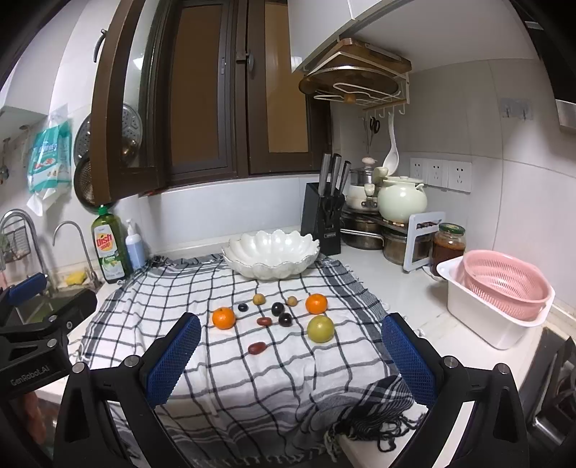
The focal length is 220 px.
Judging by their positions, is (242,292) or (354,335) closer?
(354,335)

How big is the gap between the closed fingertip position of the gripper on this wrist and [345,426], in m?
0.204

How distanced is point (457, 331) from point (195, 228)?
0.801 metres

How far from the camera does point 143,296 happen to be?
1.618ft

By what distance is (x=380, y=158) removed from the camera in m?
0.695

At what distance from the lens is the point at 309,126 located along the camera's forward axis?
0.803 meters

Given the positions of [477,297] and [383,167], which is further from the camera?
[383,167]

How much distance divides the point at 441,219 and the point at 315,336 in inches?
20.27

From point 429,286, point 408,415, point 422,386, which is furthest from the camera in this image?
point 429,286

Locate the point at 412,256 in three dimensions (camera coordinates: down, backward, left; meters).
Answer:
(0.025, -0.551, -0.337)

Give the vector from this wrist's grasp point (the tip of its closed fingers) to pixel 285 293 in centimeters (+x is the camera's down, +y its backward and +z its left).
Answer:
(7.1, -38.1, 1.5)

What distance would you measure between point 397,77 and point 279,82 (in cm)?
46.6

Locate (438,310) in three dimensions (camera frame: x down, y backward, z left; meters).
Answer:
(0.138, -0.397, -0.324)

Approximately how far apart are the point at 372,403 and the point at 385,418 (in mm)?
30

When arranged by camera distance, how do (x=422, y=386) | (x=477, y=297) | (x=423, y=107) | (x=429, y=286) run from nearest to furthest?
(x=422, y=386) < (x=477, y=297) < (x=429, y=286) < (x=423, y=107)

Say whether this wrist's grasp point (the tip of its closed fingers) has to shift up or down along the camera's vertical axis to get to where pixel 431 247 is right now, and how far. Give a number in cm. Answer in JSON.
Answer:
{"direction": "up", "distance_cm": 3.7}

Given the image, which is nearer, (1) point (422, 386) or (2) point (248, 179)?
(1) point (422, 386)

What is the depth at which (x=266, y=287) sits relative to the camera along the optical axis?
1.772ft

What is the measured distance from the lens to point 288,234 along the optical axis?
32.31 inches

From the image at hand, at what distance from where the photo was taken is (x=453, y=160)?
50.1 cm

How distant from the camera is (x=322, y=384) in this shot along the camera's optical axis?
26.8 cm

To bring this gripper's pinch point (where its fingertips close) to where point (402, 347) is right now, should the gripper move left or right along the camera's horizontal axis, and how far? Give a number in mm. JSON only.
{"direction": "right", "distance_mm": 50}

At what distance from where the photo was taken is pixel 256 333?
38.3 centimetres

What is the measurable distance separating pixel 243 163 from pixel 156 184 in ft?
1.068

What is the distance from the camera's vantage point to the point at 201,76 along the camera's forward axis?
0.652 meters

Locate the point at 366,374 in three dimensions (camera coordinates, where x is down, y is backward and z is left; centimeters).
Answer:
(18.5, -27.3, -11.0)

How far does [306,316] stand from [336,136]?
28.41 inches
